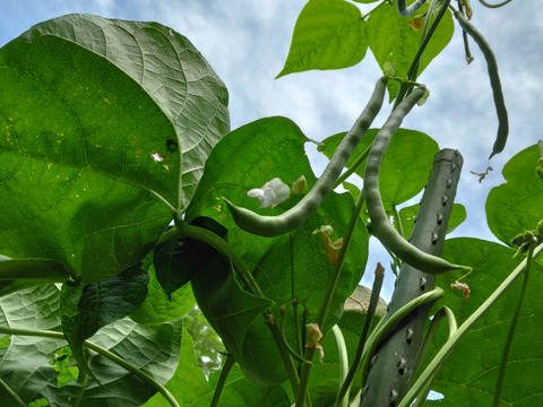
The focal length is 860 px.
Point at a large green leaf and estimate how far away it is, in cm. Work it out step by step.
Location: (274, 253)
Opposite edges: (253, 122), (285, 378)
Span in pixels = √((285 − 253)² + (378 − 122)²) = 258 px
Real span ≈ 16.1 cm
Distance = focal length × real span ÷ span in pixels = 860 × 16.1 ÷ 258 = 53.7 cm
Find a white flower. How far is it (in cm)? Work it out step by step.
Location: (270, 193)
Opposite edges: (249, 196), (290, 189)
Span in pixels = √((290 − 249)² + (196 − 189)²) = 42 px
Real span ≈ 2.2 cm
Distance = focal length × real span ÷ span in pixels = 860 × 2.2 ÷ 42 = 45.0 cm
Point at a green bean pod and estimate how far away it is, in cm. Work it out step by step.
Location: (377, 201)
Opposite edges: (393, 111), (411, 265)
Span in pixels = √((411 − 393)² + (265 − 111)²) = 155 px
Real span ≈ 7.9 cm
Distance = focal length × real span ÷ span in pixels = 860 × 7.9 ÷ 155 = 43.8 cm
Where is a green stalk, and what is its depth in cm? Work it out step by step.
Location: (242, 274)
Opposite edges: (177, 215), (296, 387)
Span in pixels = √((296 − 177)² + (387 − 215)²) = 209 px
Real span ≈ 12.6 cm
Distance = focal length × real span ÷ span in pixels = 860 × 12.6 ÷ 209 = 51.8 cm
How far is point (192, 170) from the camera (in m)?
0.550
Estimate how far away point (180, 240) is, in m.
0.531
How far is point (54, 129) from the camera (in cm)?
50.4
